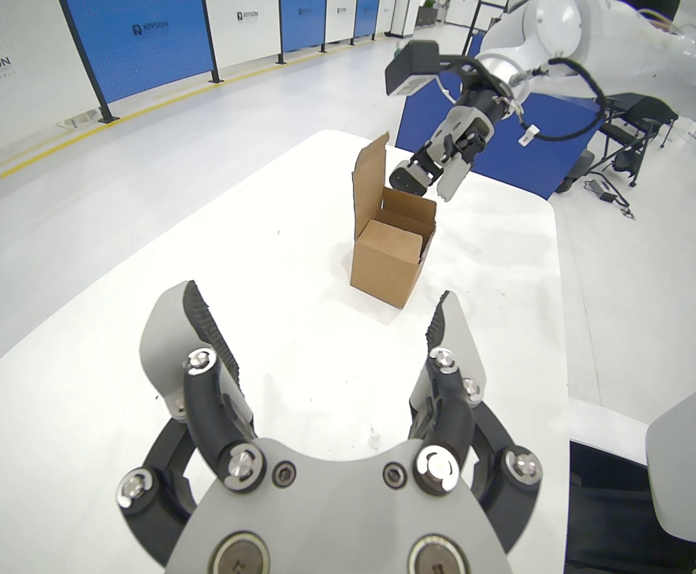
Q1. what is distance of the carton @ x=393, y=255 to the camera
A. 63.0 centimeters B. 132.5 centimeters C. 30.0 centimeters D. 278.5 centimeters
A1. C. 30.0 centimeters

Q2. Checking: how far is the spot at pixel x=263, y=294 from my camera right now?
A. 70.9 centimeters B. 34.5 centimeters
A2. B. 34.5 centimeters

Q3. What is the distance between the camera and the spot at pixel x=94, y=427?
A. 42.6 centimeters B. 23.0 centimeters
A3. B. 23.0 centimeters

